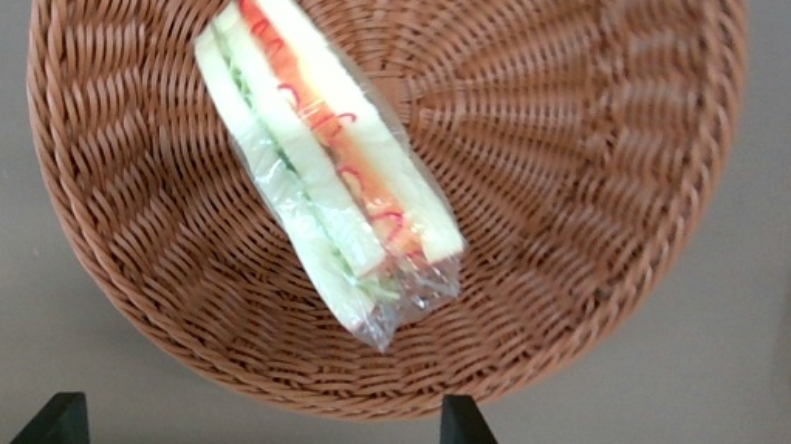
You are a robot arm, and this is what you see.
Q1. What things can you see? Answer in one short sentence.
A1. I can see a wrapped sandwich, a brown wicker basket, a grey surface and the two dark tips of my gripper.

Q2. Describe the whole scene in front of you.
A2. A round, brown woven basket sits on a plain grey surface. Inside it lies a sandwich on white bread with red, orange and green fillings, wrapped in clear plastic. Two dark gripper tips show at the bottom edge of the view.

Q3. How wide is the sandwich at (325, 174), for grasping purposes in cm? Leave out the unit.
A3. 5.4

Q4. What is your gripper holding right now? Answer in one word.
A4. Nothing

